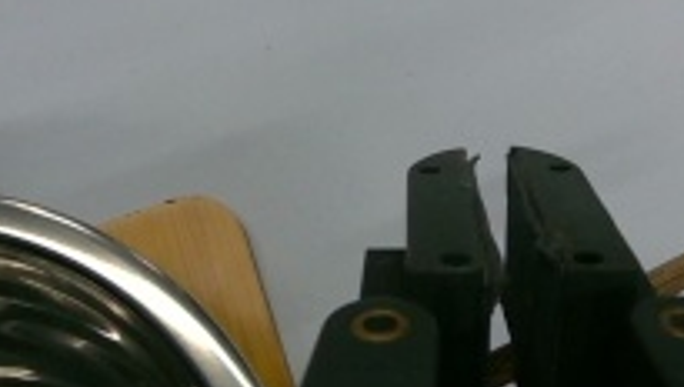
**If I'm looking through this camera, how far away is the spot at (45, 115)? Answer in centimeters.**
approximately 18.2 centimeters

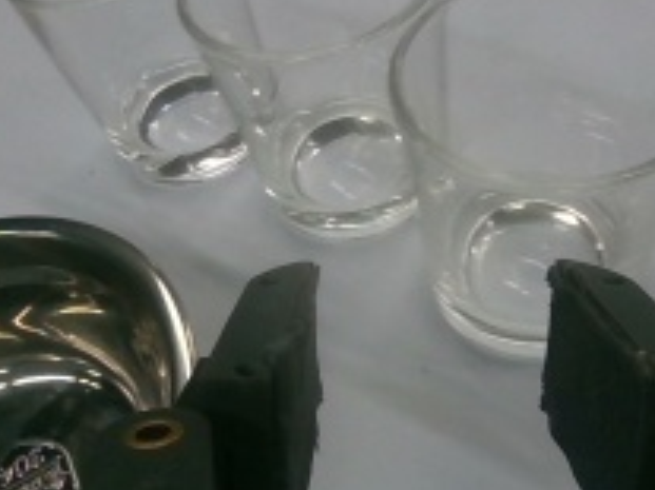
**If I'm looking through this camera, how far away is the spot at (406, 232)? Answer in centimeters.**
approximately 23.8 centimeters

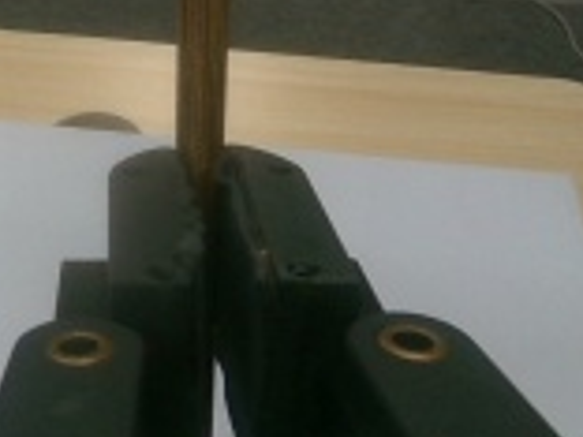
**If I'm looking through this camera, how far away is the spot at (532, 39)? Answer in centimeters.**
approximately 157.7 centimeters

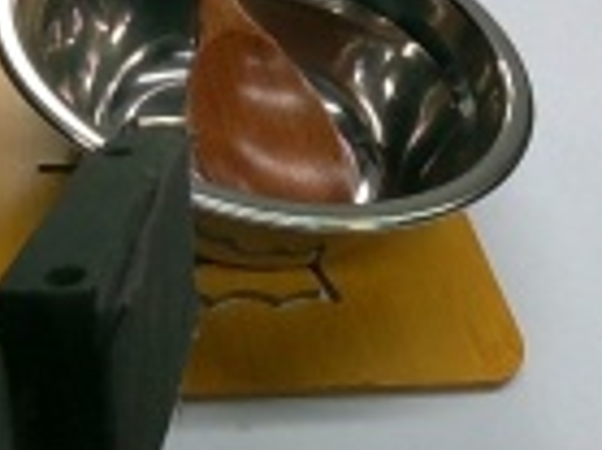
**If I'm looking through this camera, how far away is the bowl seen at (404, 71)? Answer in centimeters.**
approximately 27.1 centimeters

